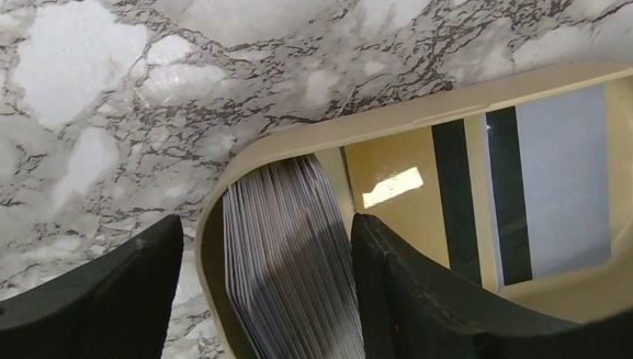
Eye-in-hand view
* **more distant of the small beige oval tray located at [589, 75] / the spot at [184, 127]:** the spot at [184, 127]
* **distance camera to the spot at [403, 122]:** 159 millimetres
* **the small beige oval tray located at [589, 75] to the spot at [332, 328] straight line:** 123 millimetres
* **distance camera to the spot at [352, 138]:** 155 millimetres
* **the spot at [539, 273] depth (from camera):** 216 millimetres
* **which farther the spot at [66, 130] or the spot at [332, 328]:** the spot at [66, 130]
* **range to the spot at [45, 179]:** 194 millimetres
